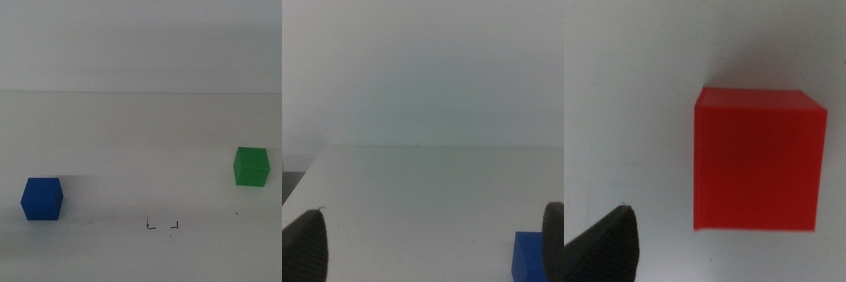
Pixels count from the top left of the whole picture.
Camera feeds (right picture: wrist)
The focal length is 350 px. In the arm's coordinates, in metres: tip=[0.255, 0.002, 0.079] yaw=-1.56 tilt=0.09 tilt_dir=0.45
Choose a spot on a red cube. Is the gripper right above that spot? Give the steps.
Red cube: at (758, 160)
Where the gripper would land: (745, 202)
Gap right in the image ≈ 0.004 m
Gap up in the image ≈ 0.018 m
Image right, in the arm's axes = (cos(yaw), sin(yaw)) = (cos(-1.56), sin(-1.56)) = (0.011, -1.000)
Image up, in the arm's axes = (-sin(yaw), cos(yaw)) = (1.000, 0.011)
Move = gap right × image right + gap up × image up = 0.004 × (0.011, -1.000) + 0.018 × (1.000, 0.011) = (0.018, -0.004) m
New position = tip + move = (0.255, 0.002) + (0.018, -0.004) = (0.273, -0.002) m
Length of the move = √(0.018² + (-0.004)²) = 0.018 m
Lined up (within 0.02 m)? 0.018 < 0.02, so yes
